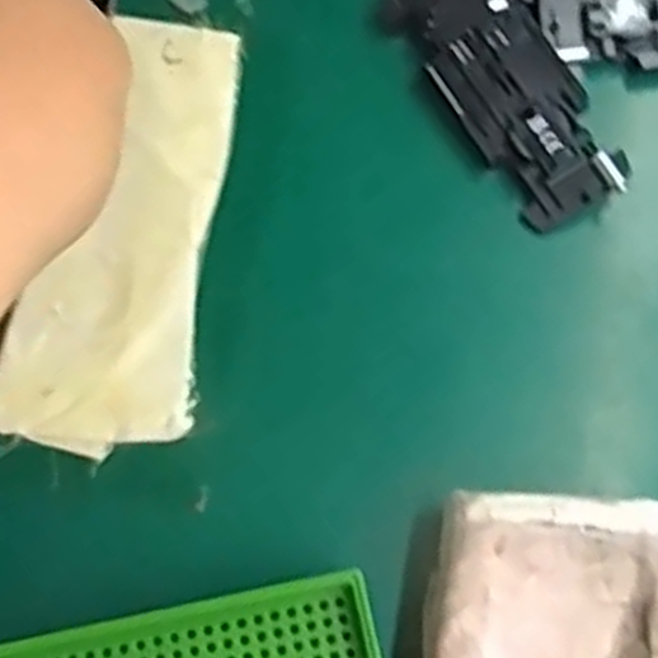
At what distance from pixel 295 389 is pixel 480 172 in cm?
12.3

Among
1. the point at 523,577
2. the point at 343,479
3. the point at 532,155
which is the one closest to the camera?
the point at 523,577

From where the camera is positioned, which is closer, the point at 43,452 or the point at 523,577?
the point at 523,577

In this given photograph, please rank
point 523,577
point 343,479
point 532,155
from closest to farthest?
point 523,577 → point 343,479 → point 532,155

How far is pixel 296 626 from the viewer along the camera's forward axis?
346 millimetres

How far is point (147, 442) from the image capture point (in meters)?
0.380

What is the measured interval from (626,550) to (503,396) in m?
0.076

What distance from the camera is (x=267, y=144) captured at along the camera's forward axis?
42.4 centimetres

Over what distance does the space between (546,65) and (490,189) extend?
0.186 ft

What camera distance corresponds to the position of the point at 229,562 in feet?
1.190

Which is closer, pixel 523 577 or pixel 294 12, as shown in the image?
pixel 523 577

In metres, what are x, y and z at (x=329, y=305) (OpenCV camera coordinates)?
(0.000, -0.009, 0.401)

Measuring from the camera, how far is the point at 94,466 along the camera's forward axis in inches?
14.82

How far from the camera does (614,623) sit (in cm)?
33.9

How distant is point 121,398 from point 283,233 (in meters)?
0.095

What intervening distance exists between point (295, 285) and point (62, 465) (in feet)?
0.378

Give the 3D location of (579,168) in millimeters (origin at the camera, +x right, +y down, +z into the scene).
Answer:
(102, -65, 411)

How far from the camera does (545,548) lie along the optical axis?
340 mm

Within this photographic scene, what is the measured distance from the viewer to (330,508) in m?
0.371

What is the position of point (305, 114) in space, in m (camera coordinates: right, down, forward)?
(-0.010, -0.091, 0.430)

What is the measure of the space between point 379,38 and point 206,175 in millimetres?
99

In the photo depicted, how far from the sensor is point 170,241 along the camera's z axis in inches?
15.92
